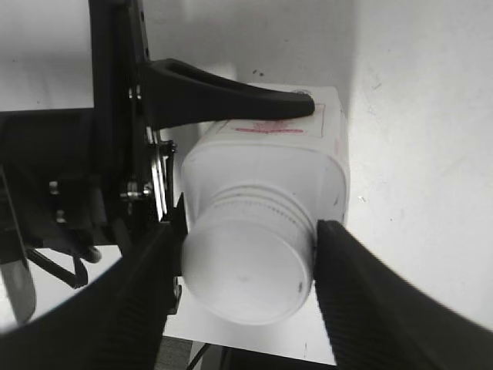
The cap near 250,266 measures 0.038 m across.
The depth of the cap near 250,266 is 0.109 m.
